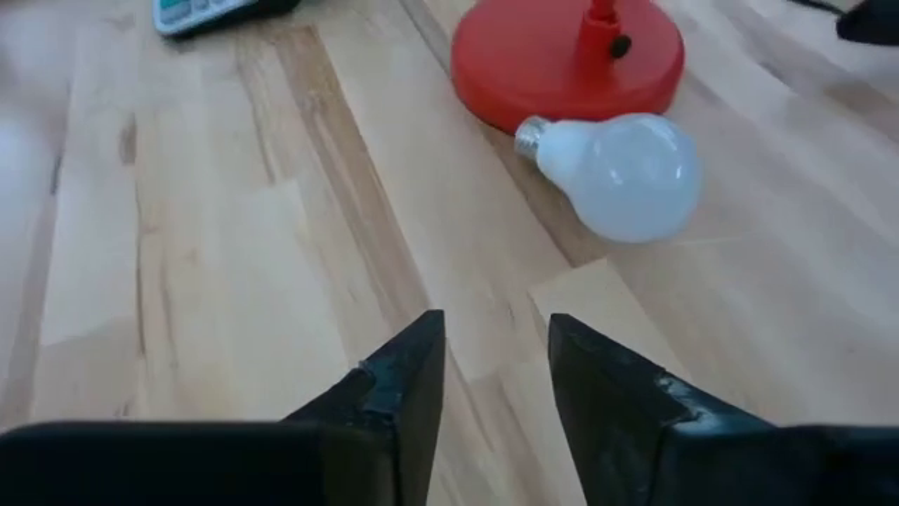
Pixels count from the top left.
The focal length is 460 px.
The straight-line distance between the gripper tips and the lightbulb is one hundred thirty-two millimetres.
